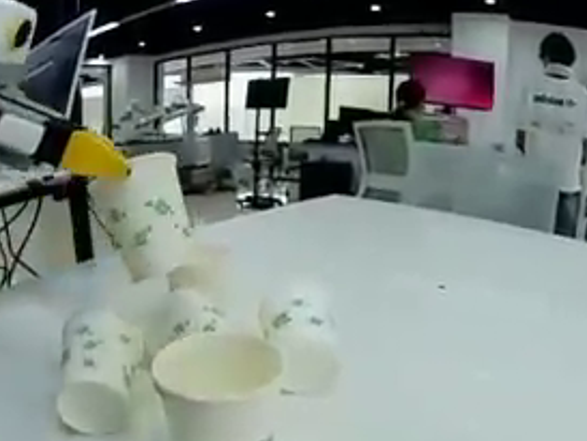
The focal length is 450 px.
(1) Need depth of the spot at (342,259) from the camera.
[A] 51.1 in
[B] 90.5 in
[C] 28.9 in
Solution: C
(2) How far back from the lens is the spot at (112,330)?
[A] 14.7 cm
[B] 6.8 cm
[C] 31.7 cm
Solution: C
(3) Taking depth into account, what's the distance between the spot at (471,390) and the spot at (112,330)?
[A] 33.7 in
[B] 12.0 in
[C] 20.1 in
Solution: B
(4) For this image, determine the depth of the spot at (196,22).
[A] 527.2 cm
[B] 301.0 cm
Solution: A
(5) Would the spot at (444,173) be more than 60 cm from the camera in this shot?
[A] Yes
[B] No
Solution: A
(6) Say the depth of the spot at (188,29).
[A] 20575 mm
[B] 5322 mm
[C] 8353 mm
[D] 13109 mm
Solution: B
